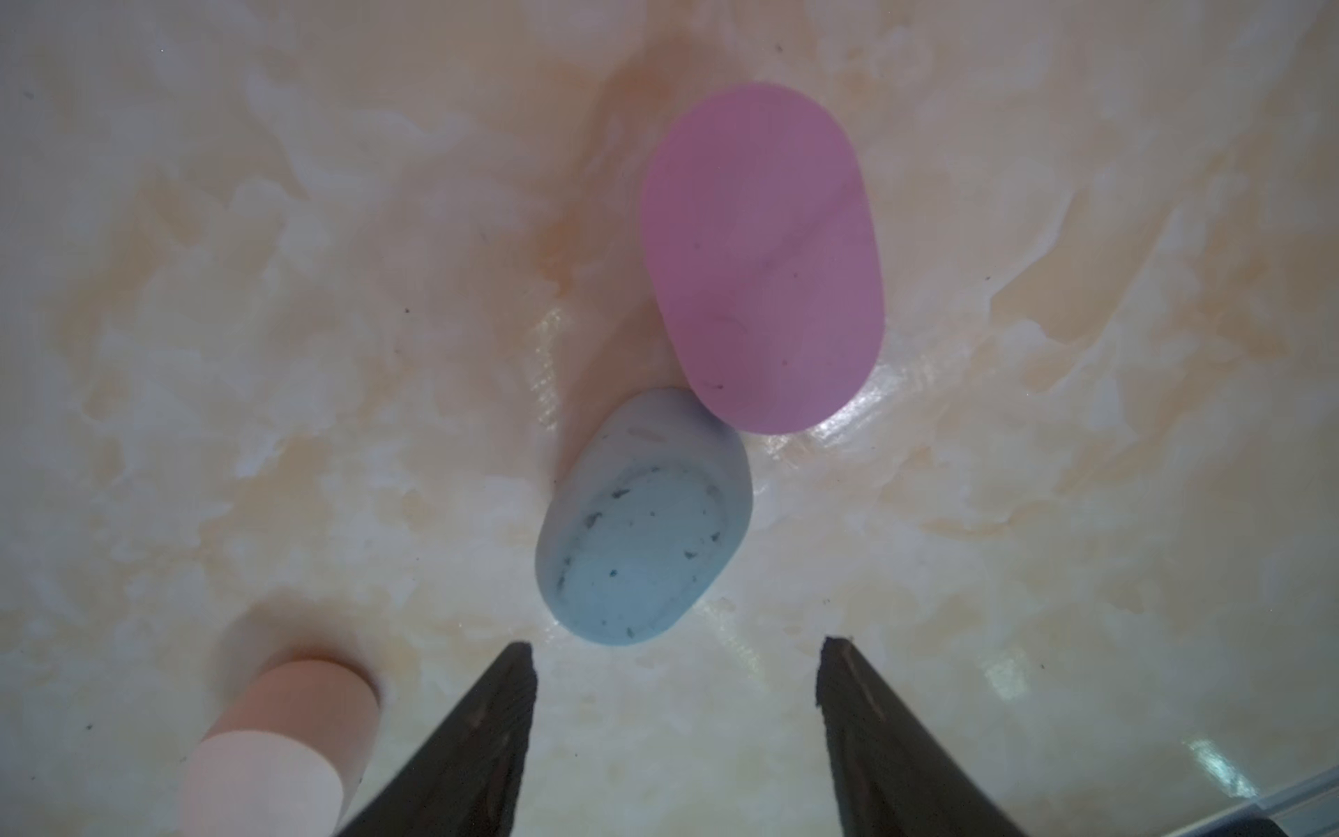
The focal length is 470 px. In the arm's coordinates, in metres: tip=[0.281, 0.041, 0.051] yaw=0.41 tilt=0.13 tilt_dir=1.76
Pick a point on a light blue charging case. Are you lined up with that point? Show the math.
Light blue charging case: pixel (645, 519)
Going straight down, the gripper lands at: (674, 626)
Error right in the image ≈ -0.006 m
Error up in the image ≈ 0.027 m
Image right, in the arm's axes = (cos(yaw), sin(yaw)) = (cos(0.41), sin(0.41)) = (0.917, 0.399)
Image up, in the arm's axes = (-sin(yaw), cos(yaw)) = (-0.399, 0.917)
Move = error right * image right + error up * image up = -0.006 * (0.917, 0.399) + 0.027 * (-0.399, 0.917) = (-0.016, 0.022) m
New position = tip + move = (0.281, 0.041) + (-0.016, 0.022) = (0.265, 0.063) m
Distance to move = sqrt((-0.016)^2 + 0.022^2) = 0.027 m
Lined up (within 0.02 m)? 0.027 >= 0.02, so no
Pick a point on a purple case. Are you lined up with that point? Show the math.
Purple case: pixel (760, 261)
Going straight down, the gripper lands at: (674, 626)
Error right in the image ≈ 0.016 m
Error up in the image ≈ 0.074 m
Image right, in the arm's axes = (cos(yaw), sin(yaw)) = (cos(0.41), sin(0.41)) = (0.917, 0.399)
Image up, in the arm's axes = (-sin(yaw), cos(yaw)) = (-0.399, 0.917)
Move = error right * image right + error up * image up = 0.016 * (0.917, 0.399) + 0.074 * (-0.399, 0.917) = (-0.015, 0.074) m
New position = tip + move = (0.281, 0.041) + (-0.015, 0.074) = (0.266, 0.115) m
Distance to move = sqrt((-0.015)^2 + 0.074^2) = 0.076 m
Lined up (within 0.02 m)? 0.076 >= 0.02, so no
